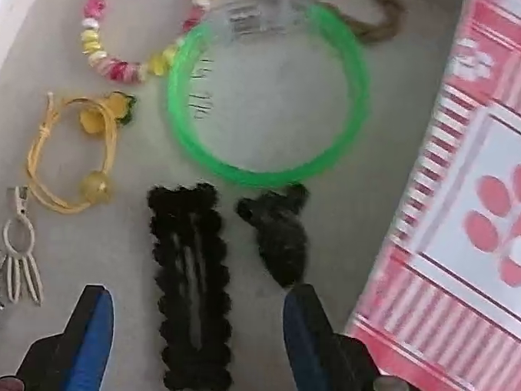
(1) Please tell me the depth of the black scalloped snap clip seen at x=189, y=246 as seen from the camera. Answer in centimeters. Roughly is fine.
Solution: 18cm
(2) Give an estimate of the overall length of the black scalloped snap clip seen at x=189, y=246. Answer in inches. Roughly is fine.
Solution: 3in
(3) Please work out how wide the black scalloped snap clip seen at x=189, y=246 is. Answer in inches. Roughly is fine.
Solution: 1in
